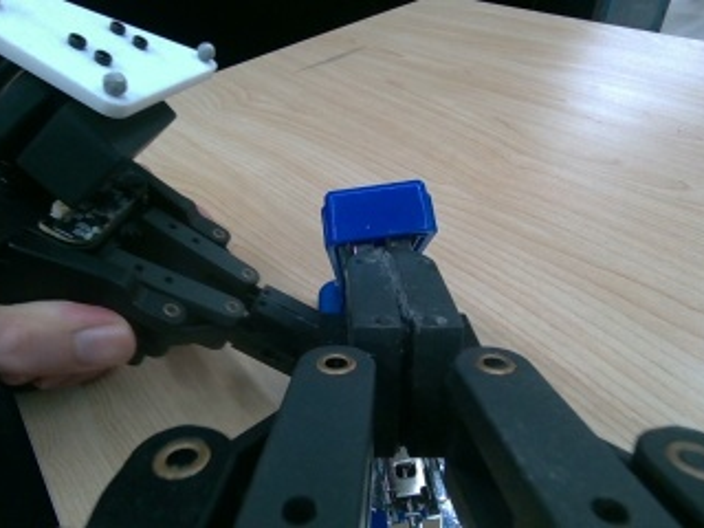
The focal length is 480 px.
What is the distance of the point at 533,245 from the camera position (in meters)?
0.259

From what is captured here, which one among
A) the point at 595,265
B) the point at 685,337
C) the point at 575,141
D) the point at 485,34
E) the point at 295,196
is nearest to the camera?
the point at 685,337

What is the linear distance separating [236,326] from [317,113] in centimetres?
27.8

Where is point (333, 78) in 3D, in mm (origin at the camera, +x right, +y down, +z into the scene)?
(-18, -177, 454)

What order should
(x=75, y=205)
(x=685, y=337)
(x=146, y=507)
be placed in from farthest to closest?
(x=685, y=337) > (x=75, y=205) > (x=146, y=507)

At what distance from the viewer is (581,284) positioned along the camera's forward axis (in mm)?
235

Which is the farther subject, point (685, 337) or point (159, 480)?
point (685, 337)

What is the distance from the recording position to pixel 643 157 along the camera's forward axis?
0.311 meters

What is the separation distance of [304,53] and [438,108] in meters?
0.199

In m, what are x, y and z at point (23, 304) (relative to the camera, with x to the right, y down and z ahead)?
(-0.100, 0.012, 0.144)

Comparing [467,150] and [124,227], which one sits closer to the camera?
[124,227]

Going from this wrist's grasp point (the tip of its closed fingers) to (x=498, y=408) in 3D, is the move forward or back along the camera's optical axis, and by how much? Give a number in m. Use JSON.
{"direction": "back", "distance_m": 0.050}

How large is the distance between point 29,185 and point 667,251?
281 mm

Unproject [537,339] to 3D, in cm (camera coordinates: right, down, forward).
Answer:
(8.3, 3.4, 21.3)

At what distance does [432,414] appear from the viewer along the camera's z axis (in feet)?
0.264

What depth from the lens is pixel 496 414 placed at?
2.39 inches

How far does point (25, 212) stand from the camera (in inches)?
5.58

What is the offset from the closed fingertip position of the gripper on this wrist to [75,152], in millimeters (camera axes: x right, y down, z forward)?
(-84, -37, 18)

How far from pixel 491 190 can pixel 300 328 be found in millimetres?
178

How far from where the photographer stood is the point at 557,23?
511 millimetres

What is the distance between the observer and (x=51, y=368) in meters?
0.145

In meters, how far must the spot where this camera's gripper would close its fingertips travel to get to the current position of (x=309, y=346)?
0.071

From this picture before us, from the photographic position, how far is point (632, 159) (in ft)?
1.021

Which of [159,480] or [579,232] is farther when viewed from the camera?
[579,232]

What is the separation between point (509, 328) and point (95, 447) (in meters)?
0.184

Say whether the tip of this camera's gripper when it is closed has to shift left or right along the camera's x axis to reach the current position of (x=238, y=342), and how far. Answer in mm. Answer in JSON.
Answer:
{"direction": "left", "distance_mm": 49}

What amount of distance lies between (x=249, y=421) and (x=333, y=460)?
0.154 meters
